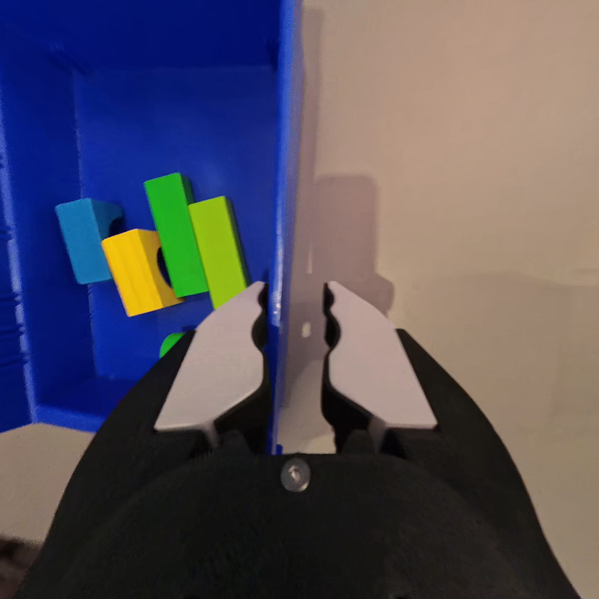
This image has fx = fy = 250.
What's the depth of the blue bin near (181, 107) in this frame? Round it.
Approx. 0.19 m.

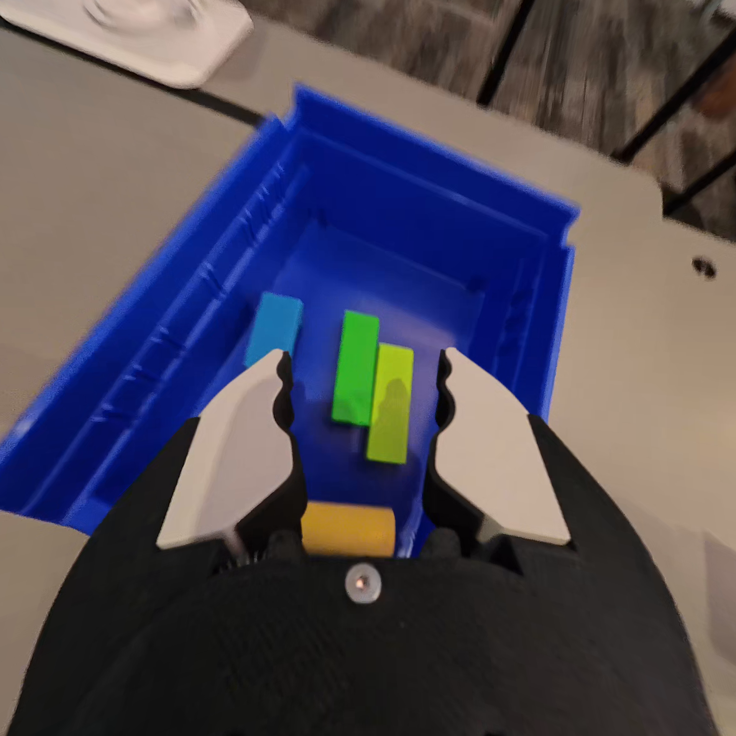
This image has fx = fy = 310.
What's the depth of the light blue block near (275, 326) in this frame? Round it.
Approx. 0.23 m.

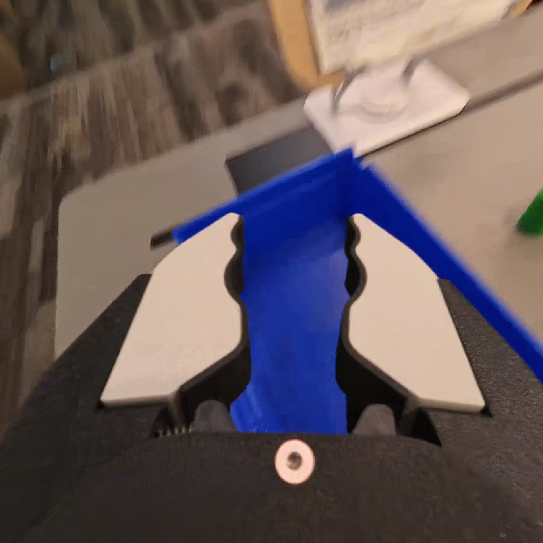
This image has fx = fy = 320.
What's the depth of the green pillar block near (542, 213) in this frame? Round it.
Approx. 0.31 m.

